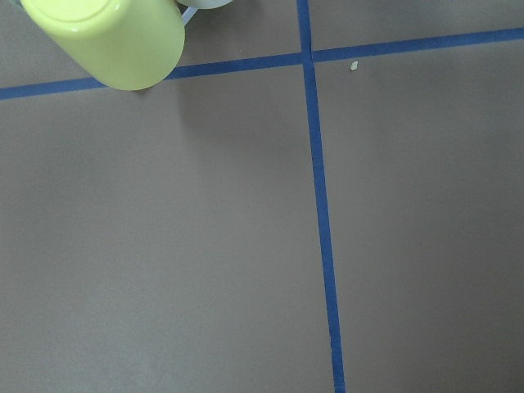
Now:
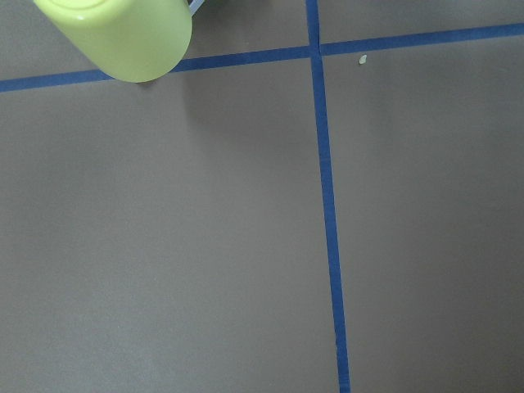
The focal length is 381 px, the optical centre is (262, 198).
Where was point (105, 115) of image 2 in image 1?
[101, 122]
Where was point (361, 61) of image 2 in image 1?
[353, 67]
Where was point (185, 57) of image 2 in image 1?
[179, 65]
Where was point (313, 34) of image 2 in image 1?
[305, 41]
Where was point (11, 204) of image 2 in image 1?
[9, 210]
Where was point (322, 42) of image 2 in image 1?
[314, 49]
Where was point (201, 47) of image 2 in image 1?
[195, 55]
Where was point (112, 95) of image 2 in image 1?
[108, 102]
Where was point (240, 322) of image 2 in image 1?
[236, 326]
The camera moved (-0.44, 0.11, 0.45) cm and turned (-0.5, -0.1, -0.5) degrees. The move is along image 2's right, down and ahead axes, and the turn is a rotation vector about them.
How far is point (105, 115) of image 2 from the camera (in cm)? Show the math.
Same point in image 1: (101, 122)
Lens distortion: small
Corrected for the turn = (101, 122) rotated by (0.5, 0.1, 0.5) degrees = (102, 117)
Parallax in x = 102 − 105 = -3 px, too small to triangulate
Depth by eye ≈ 33.3 cm
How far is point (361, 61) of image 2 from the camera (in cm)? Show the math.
Same point in image 1: (353, 67)
Lens distortion: small
Corrected for the turn = (353, 67) rotated by (0.5, 0.1, 0.5) degrees = (355, 64)
Parallax in x = 355 − 361 = -6 px, too small to triangulate
Depth by eye ≈ 32.2 cm
